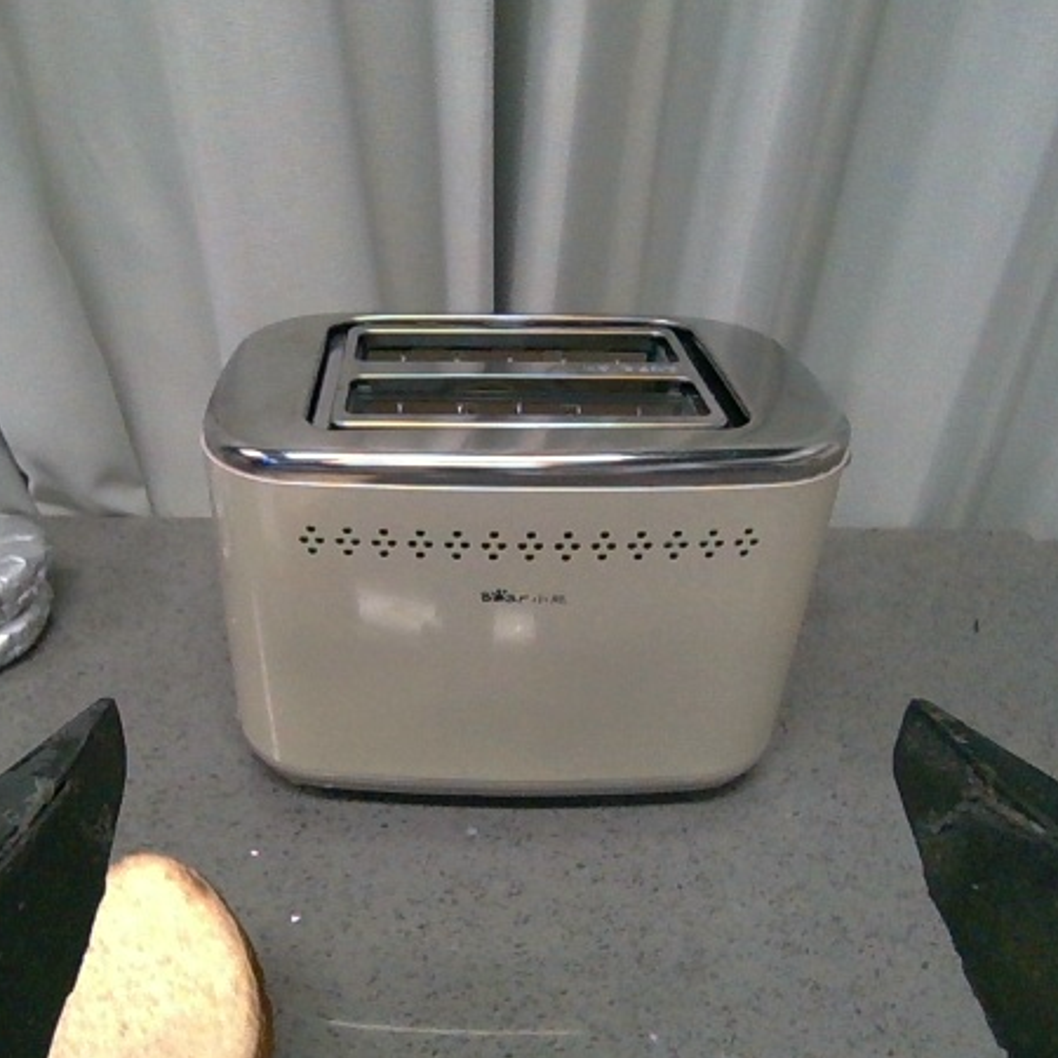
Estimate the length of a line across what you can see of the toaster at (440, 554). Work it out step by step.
Real span: about 22.8 cm
Edge pixels: (222, 554), (817, 554)
Span in the image = 817 - 222 = 595 px
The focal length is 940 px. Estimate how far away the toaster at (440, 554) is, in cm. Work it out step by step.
Depth = focal length * real span / span in the image = 940 * 22.8 / 595 = 36.0 cm
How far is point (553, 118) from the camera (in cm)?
52.1
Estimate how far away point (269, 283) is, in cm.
55.1
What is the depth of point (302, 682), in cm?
38.4
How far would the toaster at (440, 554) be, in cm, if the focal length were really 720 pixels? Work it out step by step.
Depth = focal length * real span / span in the image = 720 * 22.8 / 595 = 27.6 cm
